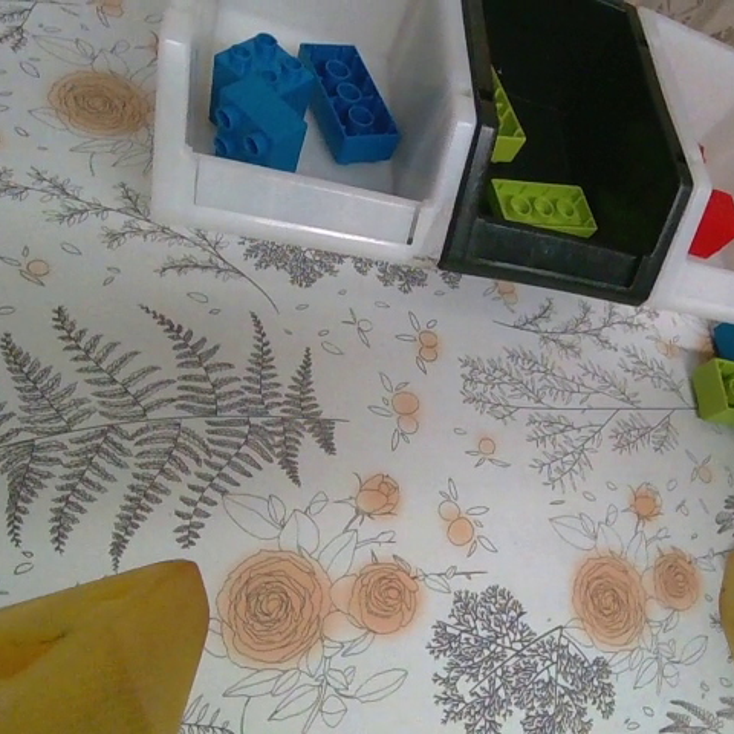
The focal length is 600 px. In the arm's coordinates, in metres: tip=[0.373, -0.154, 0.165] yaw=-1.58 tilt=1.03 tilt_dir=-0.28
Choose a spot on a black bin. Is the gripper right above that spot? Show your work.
Black bin: at (546, 260)
Going straight down, the gripper lands at: (294, 655)
Gap right in the image: about 0.094 m
Gap up in the image: about 0.175 m
Image right, in the arm's axes = (cos(yaw), sin(yaw)) = (cos(-1.58), sin(-1.58)) = (-0.009, -1.000)
Image up, in the arm's axes = (-sin(yaw), cos(yaw)) = (1.000, -0.009)
Move = gap right * image right + gap up * image up = 0.094 * (-0.009, -1.000) + 0.175 * (1.000, -0.009) = (0.174, -0.096) m
Target = tip + move = (0.373, -0.154) + (0.174, -0.096) = (0.547, -0.250) m
Length of the move = sqrt(0.174^2 + (-0.096)^2) = 0.199 m
Lined up (within 0.02 m)? 0.199 >= 0.02, so no
